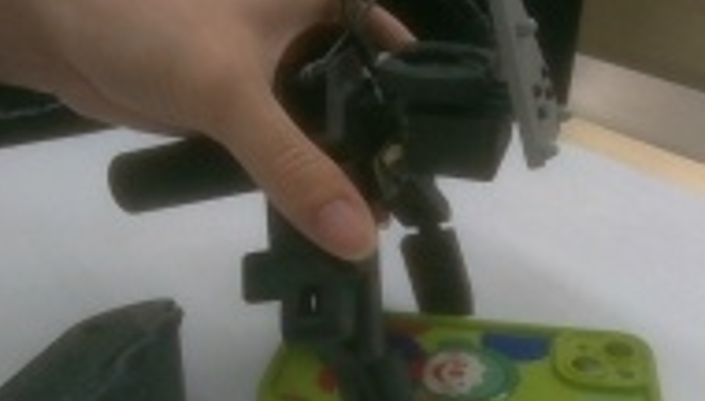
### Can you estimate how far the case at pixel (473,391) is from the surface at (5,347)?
Around 7.9 in, point to point.

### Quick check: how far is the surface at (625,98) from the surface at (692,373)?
Roughly 104.1 in in a straight line.

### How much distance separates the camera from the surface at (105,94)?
Looks like 10.0 in.

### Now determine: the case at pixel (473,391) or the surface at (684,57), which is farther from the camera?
The surface at (684,57) is the more distant one.

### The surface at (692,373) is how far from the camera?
Around 12.7 in.

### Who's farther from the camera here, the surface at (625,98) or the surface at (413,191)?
the surface at (625,98)

